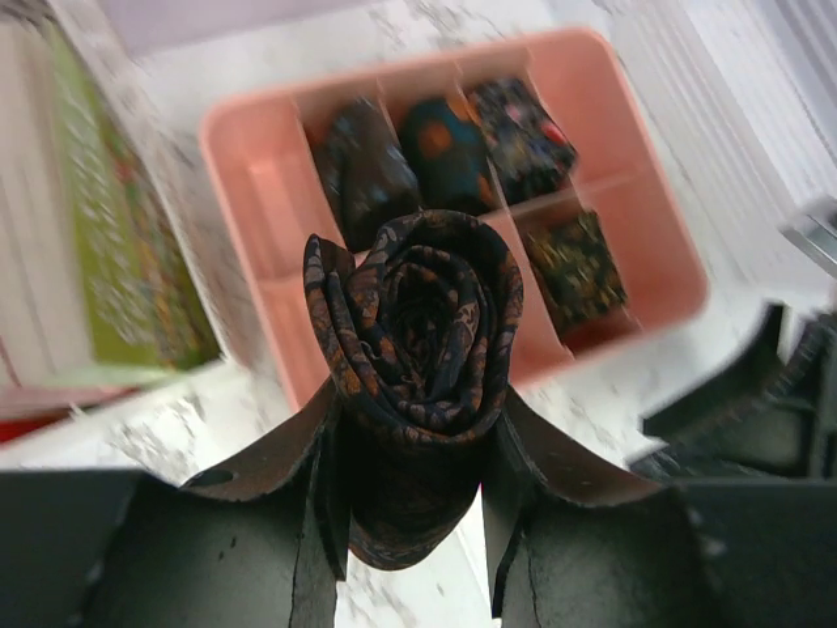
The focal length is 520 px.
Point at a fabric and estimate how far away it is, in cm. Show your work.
Location: (416, 323)
Edge pixels: (400, 218), (456, 521)
Size in pixels = sqrt((456 - 400)^2 + (521 - 218)^2) = 308 px
Actual size ≈ 8.0 cm
Depth = focal length * actual size / size in pixels = 520 * 8.0 / 308 = 13.5 cm
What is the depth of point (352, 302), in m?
0.122
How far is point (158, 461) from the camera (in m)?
0.350
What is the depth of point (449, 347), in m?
0.119
